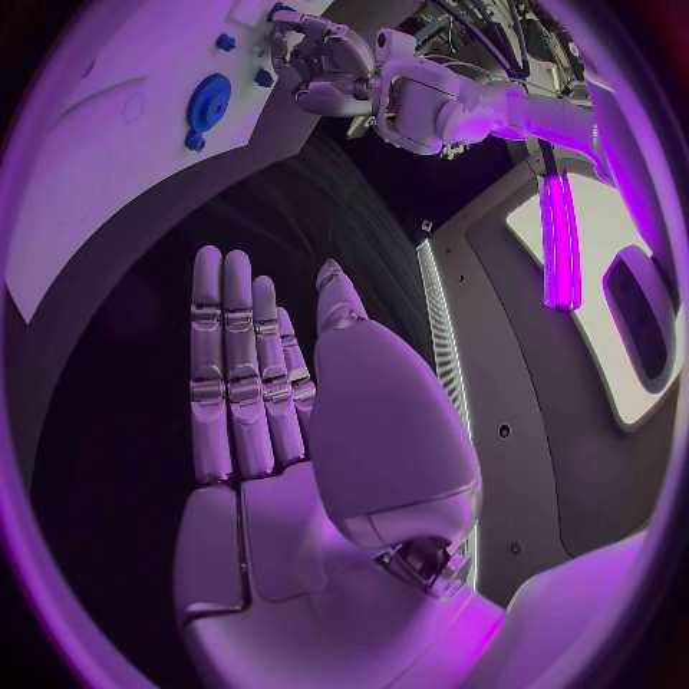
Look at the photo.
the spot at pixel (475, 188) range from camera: 201 cm
